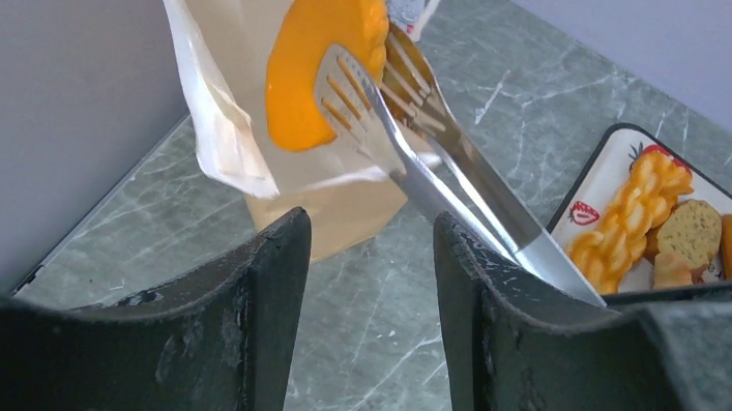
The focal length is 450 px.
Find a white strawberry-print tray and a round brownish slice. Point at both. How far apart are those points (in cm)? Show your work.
White strawberry-print tray: pixel (626, 142), depth ≈ 58.9 cm
Round brownish slice: pixel (687, 235), depth ≈ 52.9 cm
Difference across the image ≈ 12.2 cm
Depth difference = 58.9 - 52.9 = 6.0 cm
Total distance = sqrt(difference across the image^2 + depth difference^2) = sqrt(12.2^2 + 6.0^2) = 13.6 cm
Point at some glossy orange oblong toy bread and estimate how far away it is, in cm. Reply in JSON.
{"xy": [337, 15], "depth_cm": 22.7}
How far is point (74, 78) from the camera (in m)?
0.353
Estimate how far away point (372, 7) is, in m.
0.217
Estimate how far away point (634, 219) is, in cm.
51.5
